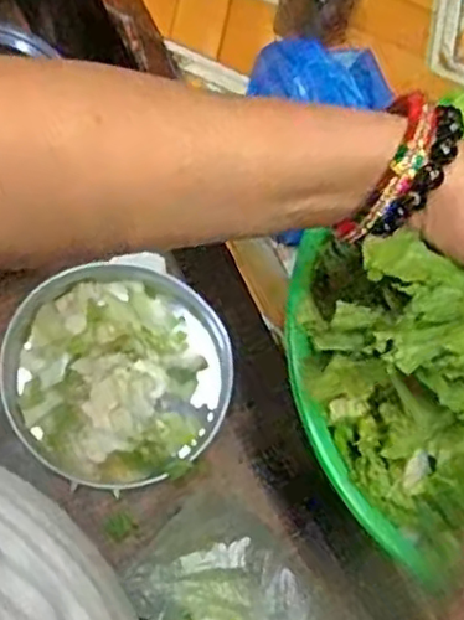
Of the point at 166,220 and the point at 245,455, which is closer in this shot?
the point at 166,220

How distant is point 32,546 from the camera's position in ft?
0.92

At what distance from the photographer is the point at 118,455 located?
789 mm

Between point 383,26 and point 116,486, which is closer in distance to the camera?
point 383,26

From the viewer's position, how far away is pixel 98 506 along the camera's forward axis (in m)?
0.80

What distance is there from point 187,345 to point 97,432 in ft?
0.51

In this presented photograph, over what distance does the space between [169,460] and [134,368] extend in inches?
4.00

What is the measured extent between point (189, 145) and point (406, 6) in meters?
0.46

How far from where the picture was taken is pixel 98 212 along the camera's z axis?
31.0cm

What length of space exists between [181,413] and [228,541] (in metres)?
0.22

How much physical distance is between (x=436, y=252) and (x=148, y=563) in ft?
1.26

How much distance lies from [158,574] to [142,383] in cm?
22.6

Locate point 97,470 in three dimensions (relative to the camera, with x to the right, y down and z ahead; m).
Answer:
(-0.142, 0.170, 0.794)

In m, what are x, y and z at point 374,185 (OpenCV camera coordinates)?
(0.060, -0.053, 0.338)

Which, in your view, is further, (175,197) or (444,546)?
(444,546)

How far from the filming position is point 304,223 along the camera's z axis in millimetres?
348

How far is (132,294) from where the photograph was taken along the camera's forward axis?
2.844ft

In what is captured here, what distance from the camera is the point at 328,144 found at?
326mm

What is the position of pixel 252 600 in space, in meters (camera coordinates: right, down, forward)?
(0.016, 0.227, 0.593)

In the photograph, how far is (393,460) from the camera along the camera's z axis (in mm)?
447

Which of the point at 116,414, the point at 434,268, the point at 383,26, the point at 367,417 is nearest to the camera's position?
the point at 434,268

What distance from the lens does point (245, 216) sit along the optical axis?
336mm

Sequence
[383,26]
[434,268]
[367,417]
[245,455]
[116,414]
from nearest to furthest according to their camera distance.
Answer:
[434,268], [367,417], [383,26], [116,414], [245,455]
